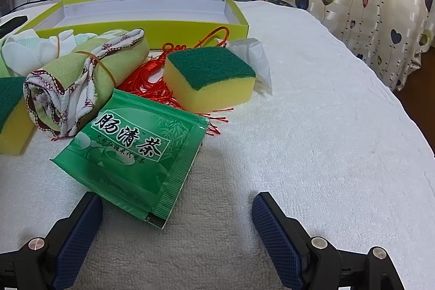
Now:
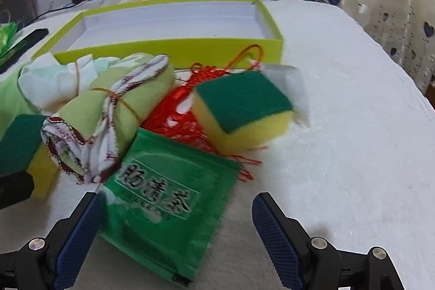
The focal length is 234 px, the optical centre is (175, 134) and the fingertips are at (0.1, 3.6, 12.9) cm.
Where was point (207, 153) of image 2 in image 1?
[177, 109]
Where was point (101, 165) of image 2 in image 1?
[79, 113]
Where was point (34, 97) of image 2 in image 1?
[16, 64]
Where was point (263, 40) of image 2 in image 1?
[230, 25]
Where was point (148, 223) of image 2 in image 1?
[122, 164]
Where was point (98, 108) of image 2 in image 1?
[79, 65]
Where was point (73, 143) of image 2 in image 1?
[54, 93]
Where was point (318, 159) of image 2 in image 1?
[281, 122]
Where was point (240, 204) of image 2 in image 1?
[209, 155]
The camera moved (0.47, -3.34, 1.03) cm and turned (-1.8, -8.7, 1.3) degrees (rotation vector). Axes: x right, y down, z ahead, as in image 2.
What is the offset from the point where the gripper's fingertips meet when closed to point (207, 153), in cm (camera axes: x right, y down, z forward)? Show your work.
Same point in image 1: (177, 109)
Lens distortion: small
Without the rotation = (177, 109) rotated by (1.8, 8.7, -1.3) degrees = (212, 101)
Disparity in y = 101 - 153 = -52 px
Pixels from centre = 101 - 134 = -33 px
Depth = (focal length · move down - pixels from centre · move ahead) / disparity = (234 · (-3.34) - (-33) · 1.03) / (-52) = (-781.56 - (-33.99)) / (-52) = -747.57 / (-52) = 14.4 cm
Right of the camera = (x - centre x) · depth / focal length = (207 - 175) · 14.4 / 234 = 2.0 cm
Down from the camera = (y - centre y) · depth / focal length = (153 - 134) · 14.4 / 234 = 1.2 cm
From the fingertips = (right, down, depth) - fingertips = (2.0, 1.2, 14.4) - (0.1, 3.6, 12.9) = (1.9, -2.4, 1.5) cm
Between the fingers? no
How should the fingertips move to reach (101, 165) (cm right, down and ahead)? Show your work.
Same point in image 1: (79, 113)
Lens distortion: small
Without the rotation = (79, 113) rotated by (1.8, 8.7, -1.3) degrees = (118, 108)
Disparity in y = 108 - 165 = -57 px
Pixels from centre = 108 - 134 = -26 px
Depth = (focal length · move down - pixels from centre · move ahead) / disparity = (234 · (-3.34) - (-26) · 1.03) / (-57) = (-781.56 - (-26.78)) / (-57) = -754.78 / (-57) = 13.2 cm
Right of the camera ≈ -4.4 cm
Down from the camera ≈ 1.8 cm
From the fingertips = (right, down, depth) - fingertips = (-4.4, 1.8, 13.2) - (0.1, 3.6, 12.9) = (-4.5, -1.8, 0.3) cm
Between the fingers? maybe
